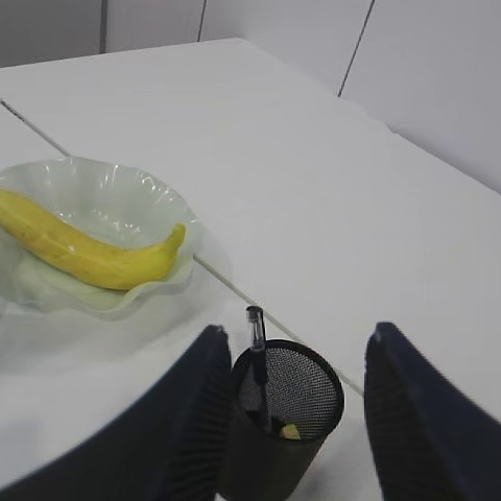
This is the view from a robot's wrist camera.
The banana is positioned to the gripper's left.
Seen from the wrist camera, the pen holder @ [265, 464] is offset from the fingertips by two centimetres to the left.
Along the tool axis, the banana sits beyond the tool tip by thirty-four centimetres.
